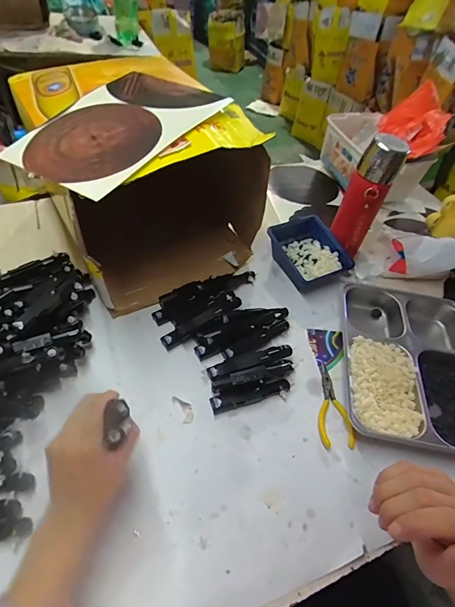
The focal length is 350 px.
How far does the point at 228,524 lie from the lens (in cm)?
41.0

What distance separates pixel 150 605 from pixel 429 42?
1645 mm

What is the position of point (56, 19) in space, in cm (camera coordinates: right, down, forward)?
(-69.9, -116.0, 142.0)

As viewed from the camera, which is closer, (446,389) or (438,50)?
(446,389)

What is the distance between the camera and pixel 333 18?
1.62 metres

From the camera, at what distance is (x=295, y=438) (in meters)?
0.48

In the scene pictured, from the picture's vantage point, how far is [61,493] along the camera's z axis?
1.081 feet

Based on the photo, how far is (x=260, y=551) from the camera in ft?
1.30

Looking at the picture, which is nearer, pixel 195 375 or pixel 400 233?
pixel 195 375

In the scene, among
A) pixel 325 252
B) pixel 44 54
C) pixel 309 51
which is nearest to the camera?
pixel 325 252

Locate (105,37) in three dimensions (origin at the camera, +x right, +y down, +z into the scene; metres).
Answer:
(-0.493, -1.077, 1.409)

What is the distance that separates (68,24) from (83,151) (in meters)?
1.42

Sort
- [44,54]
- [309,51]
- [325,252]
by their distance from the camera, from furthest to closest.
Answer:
[309,51]
[44,54]
[325,252]

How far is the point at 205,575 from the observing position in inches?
14.89

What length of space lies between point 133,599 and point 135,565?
2.8 centimetres

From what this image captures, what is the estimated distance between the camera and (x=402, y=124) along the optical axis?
0.72 metres

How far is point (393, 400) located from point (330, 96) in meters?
1.90

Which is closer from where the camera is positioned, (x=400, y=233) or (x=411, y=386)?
(x=411, y=386)

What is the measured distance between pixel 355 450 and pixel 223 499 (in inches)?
7.25

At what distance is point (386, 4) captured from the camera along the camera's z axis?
4.221 ft

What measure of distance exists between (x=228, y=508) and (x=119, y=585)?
135 millimetres

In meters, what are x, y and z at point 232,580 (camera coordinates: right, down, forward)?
(0.005, 0.300, 0.376)

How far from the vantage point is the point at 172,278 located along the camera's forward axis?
25.35 inches
